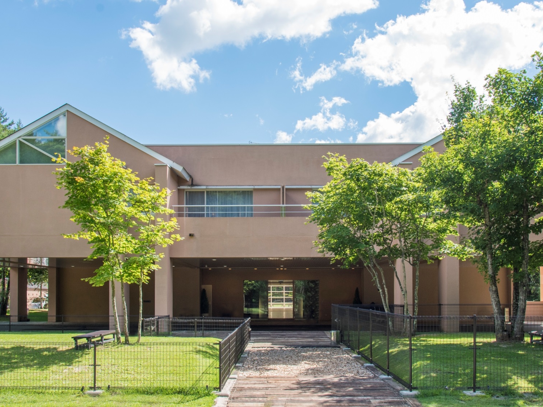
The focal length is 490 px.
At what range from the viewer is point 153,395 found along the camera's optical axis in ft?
32.8

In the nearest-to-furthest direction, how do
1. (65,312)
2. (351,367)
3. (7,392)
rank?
(7,392) < (351,367) < (65,312)

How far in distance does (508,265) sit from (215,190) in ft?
49.0

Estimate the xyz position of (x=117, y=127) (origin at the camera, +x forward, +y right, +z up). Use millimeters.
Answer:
(23903, -7493, 3677)

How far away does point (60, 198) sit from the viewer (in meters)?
22.7

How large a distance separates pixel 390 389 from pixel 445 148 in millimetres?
15570

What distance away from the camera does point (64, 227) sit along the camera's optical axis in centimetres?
2260

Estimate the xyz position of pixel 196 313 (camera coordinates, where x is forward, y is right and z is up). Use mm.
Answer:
(31520, -4814, -7047)

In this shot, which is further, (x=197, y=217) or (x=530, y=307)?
(x=530, y=307)

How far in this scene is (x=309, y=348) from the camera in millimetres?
17825

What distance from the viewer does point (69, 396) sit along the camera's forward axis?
9948 millimetres

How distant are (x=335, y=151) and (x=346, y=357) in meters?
14.2

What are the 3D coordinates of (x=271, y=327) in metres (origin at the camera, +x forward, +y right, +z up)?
(27.52, 0.01, -6.95)

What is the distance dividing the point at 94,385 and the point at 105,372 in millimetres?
1204

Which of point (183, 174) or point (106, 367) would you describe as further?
point (183, 174)

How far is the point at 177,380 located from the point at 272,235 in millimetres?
12638

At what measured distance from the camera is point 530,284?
44743 mm

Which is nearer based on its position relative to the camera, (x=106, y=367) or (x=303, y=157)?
(x=106, y=367)

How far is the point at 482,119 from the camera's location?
16.9m

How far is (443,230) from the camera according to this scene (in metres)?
18.7

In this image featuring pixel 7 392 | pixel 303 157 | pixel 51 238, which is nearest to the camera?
pixel 7 392

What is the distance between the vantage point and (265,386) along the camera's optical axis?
11.0 m

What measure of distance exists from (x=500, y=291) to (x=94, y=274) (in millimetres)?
25946
